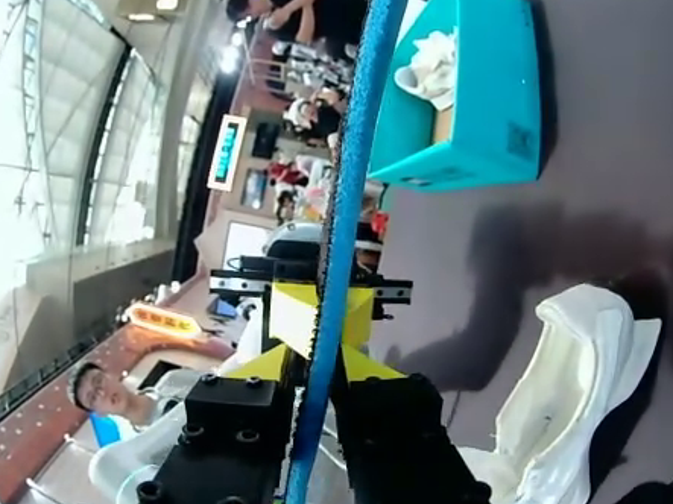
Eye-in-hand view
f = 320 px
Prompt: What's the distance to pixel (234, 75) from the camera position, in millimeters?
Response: 6213 mm.

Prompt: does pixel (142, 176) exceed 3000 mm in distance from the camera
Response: Yes.

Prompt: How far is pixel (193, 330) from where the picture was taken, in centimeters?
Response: 452.3 cm.

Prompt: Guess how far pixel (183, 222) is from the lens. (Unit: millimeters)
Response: 7044 mm.

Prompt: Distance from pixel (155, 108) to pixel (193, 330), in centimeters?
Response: 466.3 cm.

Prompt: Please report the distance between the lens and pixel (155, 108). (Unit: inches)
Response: 216.7 in.

